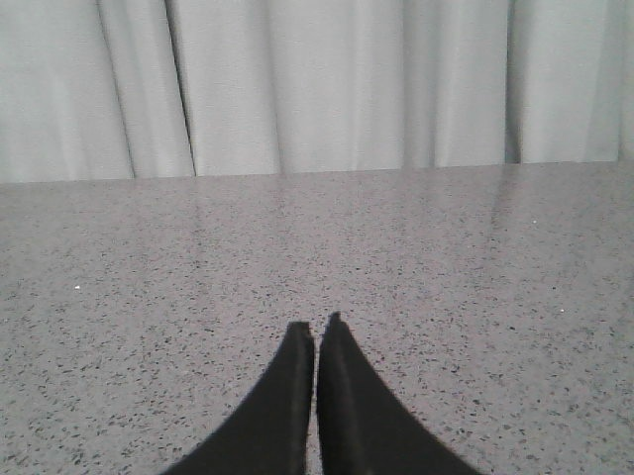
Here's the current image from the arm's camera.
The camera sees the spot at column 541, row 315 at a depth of three hundred five millimetres.
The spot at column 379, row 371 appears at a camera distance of two hundred fifty-eight millimetres.
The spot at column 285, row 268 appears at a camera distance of three hundred sixty-nine millimetres.
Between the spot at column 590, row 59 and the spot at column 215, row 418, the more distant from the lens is the spot at column 590, row 59.
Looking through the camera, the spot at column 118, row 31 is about five hundred forty-nine millimetres away.
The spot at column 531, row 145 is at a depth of six hundred forty-one millimetres.
